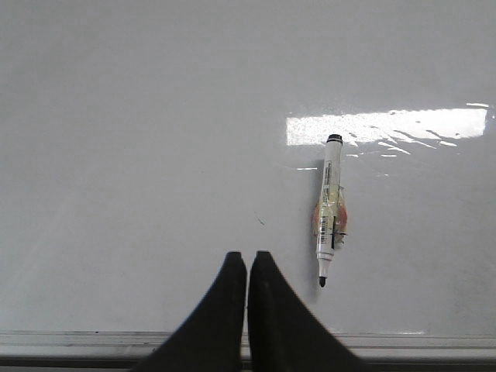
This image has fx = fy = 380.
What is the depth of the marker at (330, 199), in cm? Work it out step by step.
Actual size ≈ 12.3 cm
Endpoints: (328, 270), (333, 134)
Size in pixels = √((333 - 328)² + (270 - 134)²) = 136 px
Distance = focal length · actual size / size in pixels = 380 · 12.3 / 136 = 34.4 cm
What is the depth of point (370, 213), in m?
0.353
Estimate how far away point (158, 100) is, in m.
0.410
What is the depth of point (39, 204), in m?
0.357
